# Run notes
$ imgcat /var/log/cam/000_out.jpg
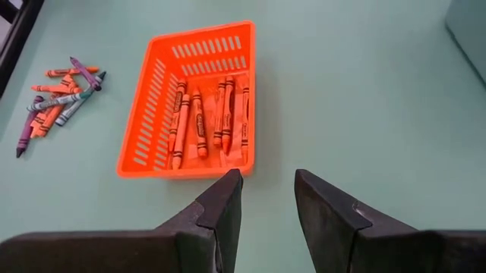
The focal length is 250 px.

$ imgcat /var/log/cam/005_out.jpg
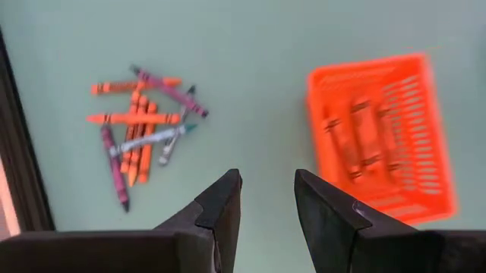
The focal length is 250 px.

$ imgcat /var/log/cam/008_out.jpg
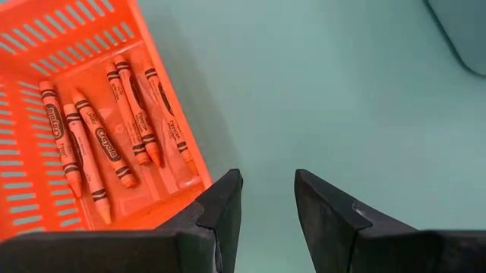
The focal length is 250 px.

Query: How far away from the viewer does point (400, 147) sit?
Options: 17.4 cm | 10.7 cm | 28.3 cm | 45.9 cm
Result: 17.4 cm
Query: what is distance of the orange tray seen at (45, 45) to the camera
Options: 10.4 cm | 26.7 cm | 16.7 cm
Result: 16.7 cm
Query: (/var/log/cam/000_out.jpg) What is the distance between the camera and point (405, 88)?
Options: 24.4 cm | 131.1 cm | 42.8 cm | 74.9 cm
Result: 24.4 cm
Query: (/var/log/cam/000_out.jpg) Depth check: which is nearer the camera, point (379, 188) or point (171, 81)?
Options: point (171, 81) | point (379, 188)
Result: point (379, 188)
